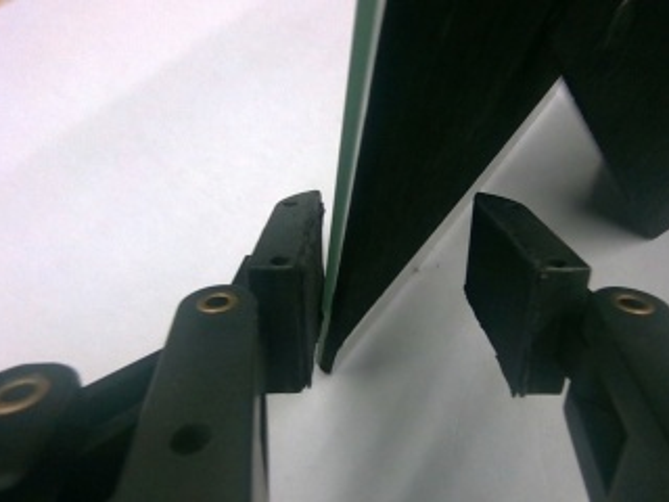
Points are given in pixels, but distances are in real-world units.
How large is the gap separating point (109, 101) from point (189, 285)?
0.12 meters

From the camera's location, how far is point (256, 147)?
0.19 metres

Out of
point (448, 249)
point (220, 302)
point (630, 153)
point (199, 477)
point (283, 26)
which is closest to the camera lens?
point (199, 477)

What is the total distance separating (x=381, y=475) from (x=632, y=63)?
0.364 feet

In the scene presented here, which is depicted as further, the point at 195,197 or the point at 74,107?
the point at 74,107

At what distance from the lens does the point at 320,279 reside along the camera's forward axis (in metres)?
0.10

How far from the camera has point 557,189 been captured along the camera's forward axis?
164mm

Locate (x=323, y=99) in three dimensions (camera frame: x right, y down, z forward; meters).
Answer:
(-0.005, -0.069, 0.207)

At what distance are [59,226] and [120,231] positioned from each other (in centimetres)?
2.4

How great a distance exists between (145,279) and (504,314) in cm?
12.2

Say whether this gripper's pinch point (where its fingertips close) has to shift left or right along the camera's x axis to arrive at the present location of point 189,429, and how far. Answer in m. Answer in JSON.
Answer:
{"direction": "left", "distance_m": 0.030}

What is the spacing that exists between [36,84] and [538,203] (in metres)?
0.24

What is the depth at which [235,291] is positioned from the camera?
79mm

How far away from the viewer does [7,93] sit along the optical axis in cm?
23.1

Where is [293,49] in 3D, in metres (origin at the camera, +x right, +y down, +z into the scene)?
(-0.020, -0.102, 0.232)

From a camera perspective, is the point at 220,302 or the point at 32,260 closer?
the point at 220,302

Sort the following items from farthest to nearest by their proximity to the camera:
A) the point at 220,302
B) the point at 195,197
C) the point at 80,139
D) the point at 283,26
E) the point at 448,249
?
the point at 283,26 > the point at 80,139 > the point at 195,197 > the point at 448,249 > the point at 220,302

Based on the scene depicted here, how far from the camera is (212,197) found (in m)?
0.18

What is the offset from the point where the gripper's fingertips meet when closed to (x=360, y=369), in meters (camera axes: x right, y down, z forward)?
(-0.005, 0.039, 0.026)

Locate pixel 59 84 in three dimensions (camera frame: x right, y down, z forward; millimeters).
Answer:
(-134, -81, 231)

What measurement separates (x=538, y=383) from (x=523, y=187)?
10.4 cm

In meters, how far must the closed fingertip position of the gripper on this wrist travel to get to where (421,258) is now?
0.05

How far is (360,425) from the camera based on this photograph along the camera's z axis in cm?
12.4

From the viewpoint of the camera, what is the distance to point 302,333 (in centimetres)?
8.4

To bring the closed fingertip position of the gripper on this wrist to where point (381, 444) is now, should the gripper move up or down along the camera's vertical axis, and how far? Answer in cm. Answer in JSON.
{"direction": "down", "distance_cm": 5.6}

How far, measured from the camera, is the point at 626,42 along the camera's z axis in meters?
0.08
